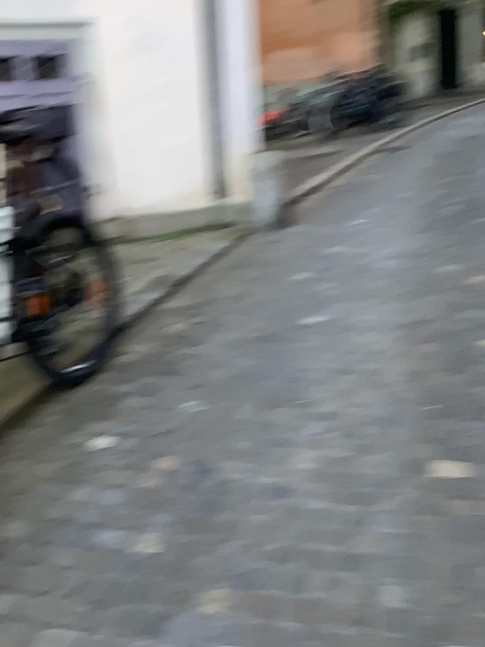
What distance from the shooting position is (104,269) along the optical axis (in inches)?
142

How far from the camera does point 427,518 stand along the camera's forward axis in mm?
2406

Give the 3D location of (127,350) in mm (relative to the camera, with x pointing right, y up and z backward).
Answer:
(-532, -125, -3846)

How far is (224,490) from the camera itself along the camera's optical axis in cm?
260

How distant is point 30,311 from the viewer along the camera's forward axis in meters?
3.01

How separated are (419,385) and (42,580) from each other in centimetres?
173

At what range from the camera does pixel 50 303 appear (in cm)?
315

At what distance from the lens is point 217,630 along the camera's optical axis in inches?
77.8

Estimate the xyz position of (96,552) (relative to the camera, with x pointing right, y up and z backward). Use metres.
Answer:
(-0.40, -0.62, -2.29)

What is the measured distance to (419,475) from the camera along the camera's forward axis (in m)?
2.65

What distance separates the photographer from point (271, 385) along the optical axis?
3391 millimetres

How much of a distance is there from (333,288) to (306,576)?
269 centimetres

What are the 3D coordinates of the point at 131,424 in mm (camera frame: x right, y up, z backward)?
(-408, -369, -3069)

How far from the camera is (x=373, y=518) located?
2.42 meters
